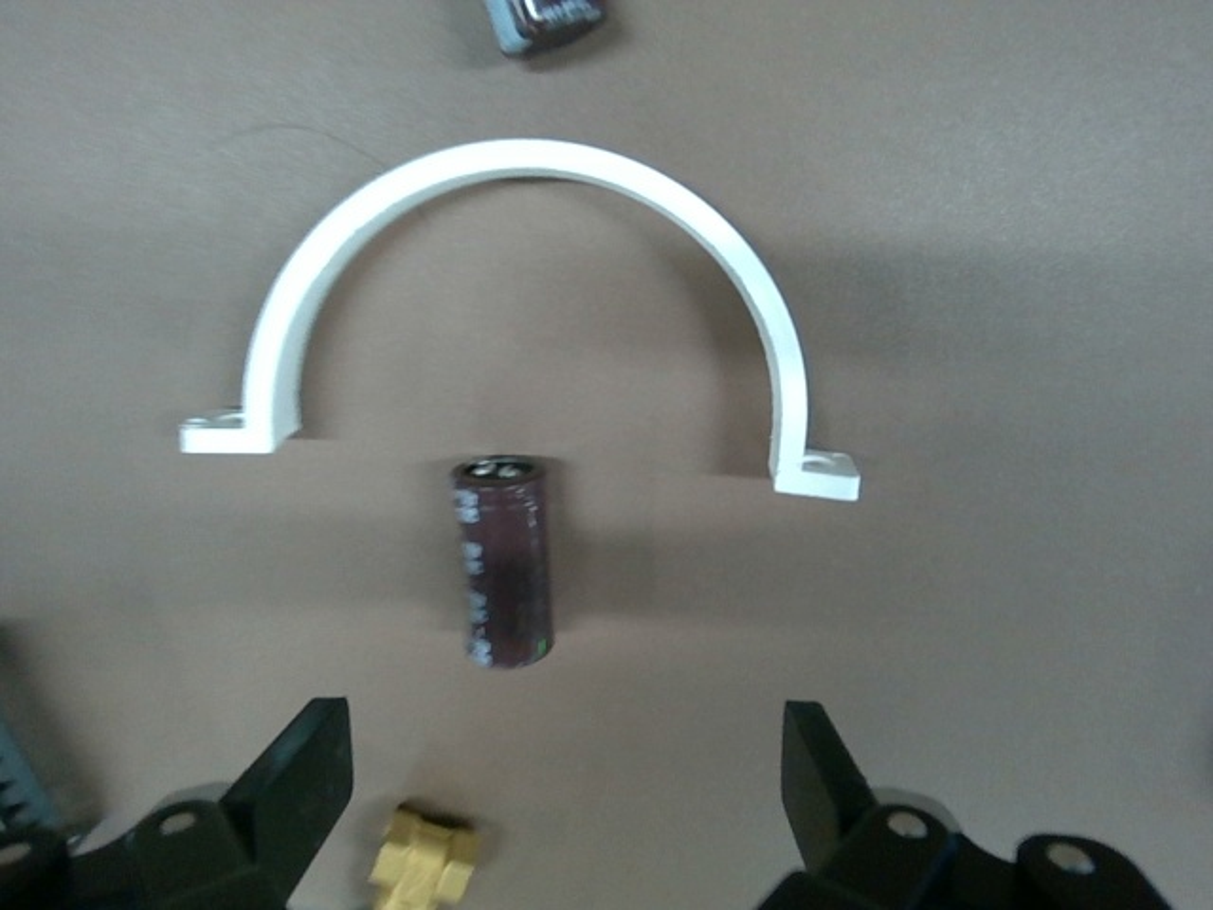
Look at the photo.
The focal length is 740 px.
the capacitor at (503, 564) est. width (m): 0.025
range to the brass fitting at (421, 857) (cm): 26.2
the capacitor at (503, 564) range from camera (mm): 218
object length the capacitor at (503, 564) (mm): 65
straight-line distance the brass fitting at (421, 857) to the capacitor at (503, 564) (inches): 4.9
